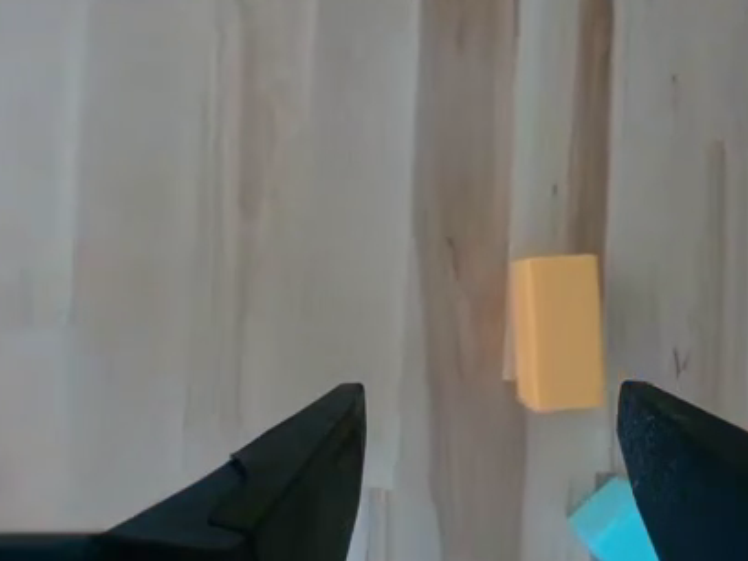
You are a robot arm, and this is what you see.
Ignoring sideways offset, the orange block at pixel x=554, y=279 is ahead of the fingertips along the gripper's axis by 126 mm.
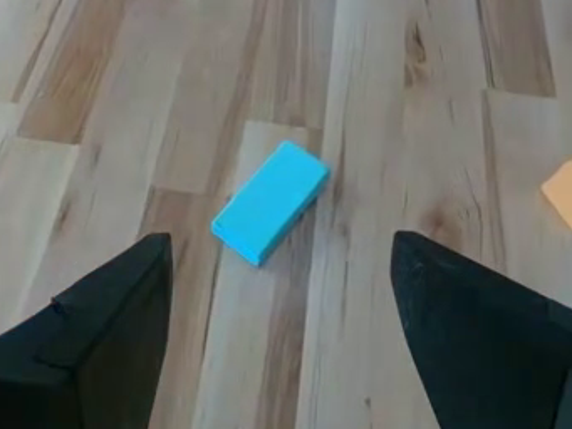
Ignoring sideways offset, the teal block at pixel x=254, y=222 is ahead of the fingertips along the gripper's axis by 140 mm.
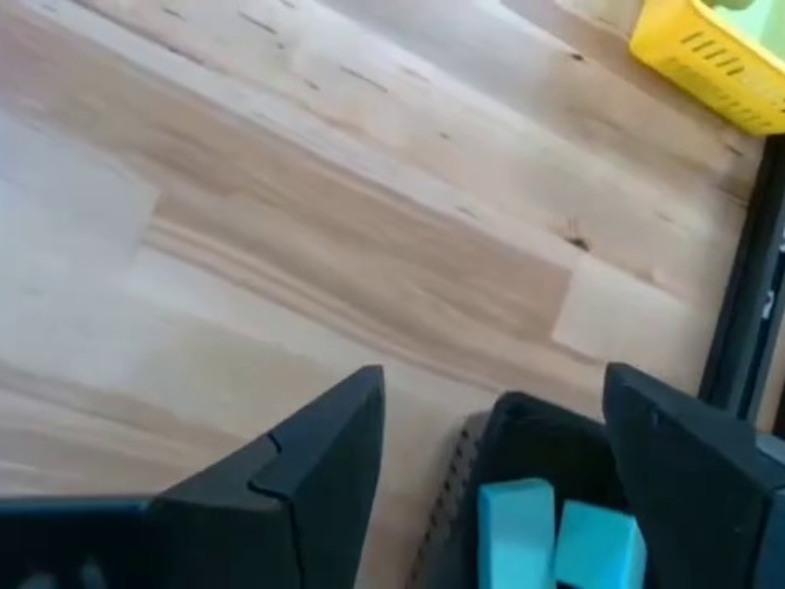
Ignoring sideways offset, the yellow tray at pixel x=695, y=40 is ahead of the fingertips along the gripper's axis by 157 mm.
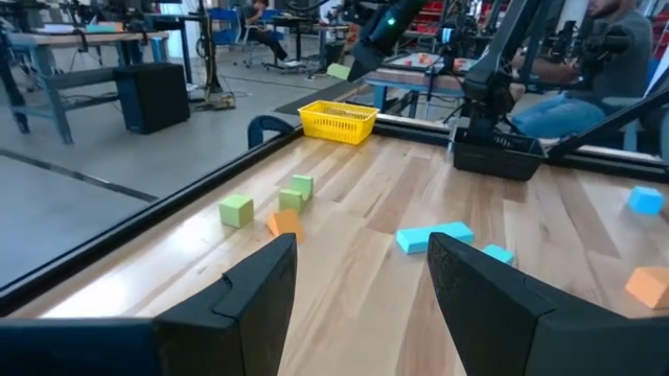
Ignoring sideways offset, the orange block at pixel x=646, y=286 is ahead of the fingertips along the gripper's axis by 186 mm.
